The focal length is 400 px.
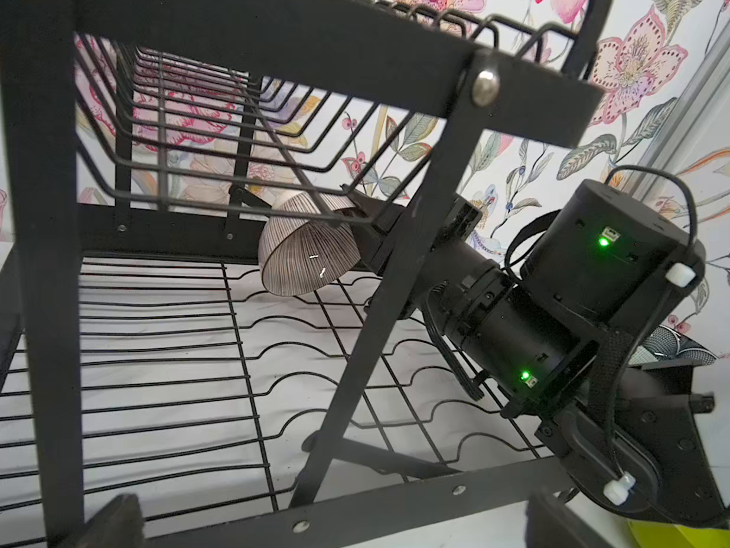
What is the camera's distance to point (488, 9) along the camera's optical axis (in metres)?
0.502

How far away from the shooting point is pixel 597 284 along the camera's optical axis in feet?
0.705

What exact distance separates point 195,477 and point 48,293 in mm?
188

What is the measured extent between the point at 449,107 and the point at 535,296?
0.157 metres

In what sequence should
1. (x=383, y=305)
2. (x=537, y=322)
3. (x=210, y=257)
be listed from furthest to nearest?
(x=210, y=257), (x=537, y=322), (x=383, y=305)

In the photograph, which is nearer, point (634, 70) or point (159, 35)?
point (159, 35)

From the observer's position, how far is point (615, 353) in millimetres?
216

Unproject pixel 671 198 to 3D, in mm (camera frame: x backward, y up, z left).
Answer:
(-707, 115, -503)

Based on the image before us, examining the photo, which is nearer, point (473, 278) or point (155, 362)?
point (473, 278)

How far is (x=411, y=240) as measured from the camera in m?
0.121

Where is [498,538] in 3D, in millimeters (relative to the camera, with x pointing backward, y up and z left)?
(-278, -173, -92)

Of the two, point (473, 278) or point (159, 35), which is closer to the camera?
point (159, 35)

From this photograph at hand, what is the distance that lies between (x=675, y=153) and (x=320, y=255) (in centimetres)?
64.8

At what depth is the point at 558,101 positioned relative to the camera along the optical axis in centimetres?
11.8

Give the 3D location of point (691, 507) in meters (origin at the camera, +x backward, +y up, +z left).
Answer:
(-0.198, -0.105, -0.155)

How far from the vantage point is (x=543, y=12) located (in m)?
0.531

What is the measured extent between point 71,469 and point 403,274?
0.119 m

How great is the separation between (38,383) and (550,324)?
245mm

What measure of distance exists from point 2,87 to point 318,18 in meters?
0.060

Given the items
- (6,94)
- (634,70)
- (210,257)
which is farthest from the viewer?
(634,70)

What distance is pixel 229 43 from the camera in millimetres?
80

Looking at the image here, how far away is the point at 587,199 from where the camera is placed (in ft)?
0.706

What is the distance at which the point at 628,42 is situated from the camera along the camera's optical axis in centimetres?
59.8
